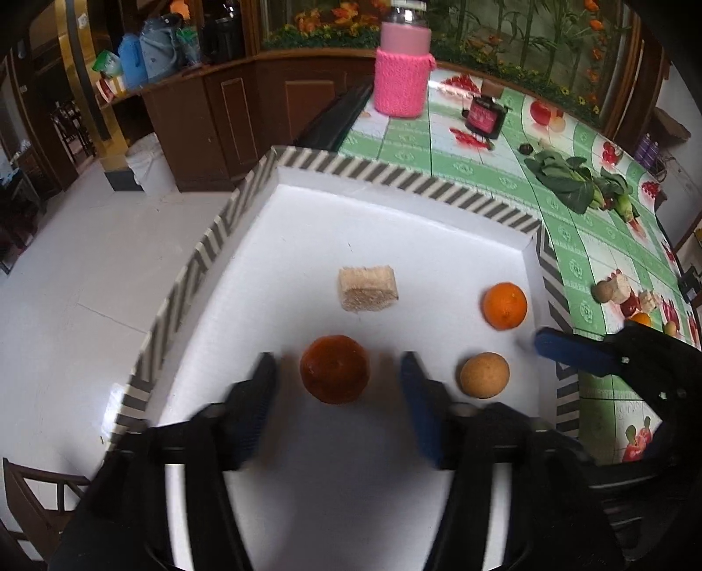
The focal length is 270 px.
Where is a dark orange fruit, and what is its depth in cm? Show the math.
Location: (334, 369)
Opposite edges: (299, 373), (369, 366)
Size in pixels = sqrt((369 - 299)**2 + (373 - 366)**2) = 70 px
Actual size ~ 3.1 cm
Distance = focal length * actual size / size in pixels = 270 * 3.1 / 70 = 12.0 cm
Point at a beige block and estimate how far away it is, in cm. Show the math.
Location: (367, 288)
Opposite edges: (338, 290), (396, 288)
Size in pixels = sqrt((396 - 338)**2 + (290 - 288)**2) = 58 px
Actual size ~ 3.1 cm
Distance = focal length * actual size / size in pixels = 270 * 3.1 / 58 = 14.4 cm
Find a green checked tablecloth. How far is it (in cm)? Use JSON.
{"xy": [473, 162], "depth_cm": 27.0}
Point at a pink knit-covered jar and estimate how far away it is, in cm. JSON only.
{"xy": [402, 66], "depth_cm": 25.5}
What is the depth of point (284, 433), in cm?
11.8
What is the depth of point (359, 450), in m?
0.12
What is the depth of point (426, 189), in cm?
18.3
